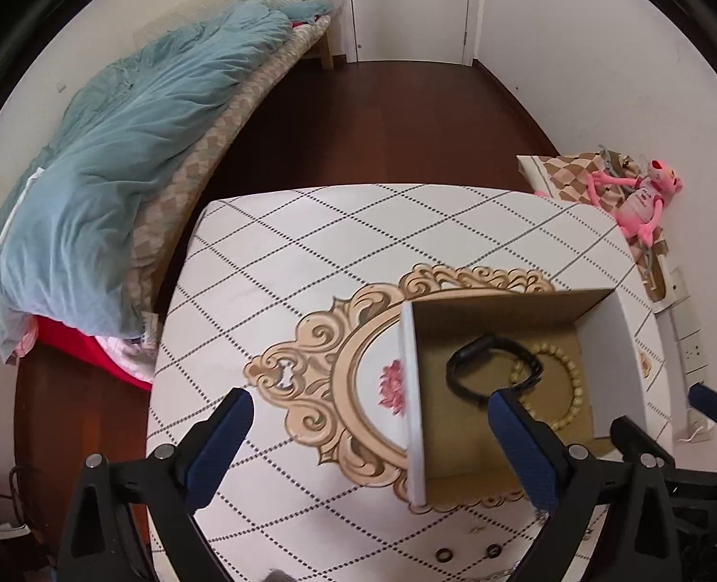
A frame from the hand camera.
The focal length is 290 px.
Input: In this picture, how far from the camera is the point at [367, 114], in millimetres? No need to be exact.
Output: 1214
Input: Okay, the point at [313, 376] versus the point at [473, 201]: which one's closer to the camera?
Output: point at [313, 376]
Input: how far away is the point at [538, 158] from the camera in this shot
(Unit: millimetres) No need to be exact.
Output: 657
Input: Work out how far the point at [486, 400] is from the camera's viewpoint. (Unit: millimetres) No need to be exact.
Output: 191
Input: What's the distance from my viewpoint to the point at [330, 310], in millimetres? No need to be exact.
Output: 253
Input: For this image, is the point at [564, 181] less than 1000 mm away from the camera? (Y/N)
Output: Y
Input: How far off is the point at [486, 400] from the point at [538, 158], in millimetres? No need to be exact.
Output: 784
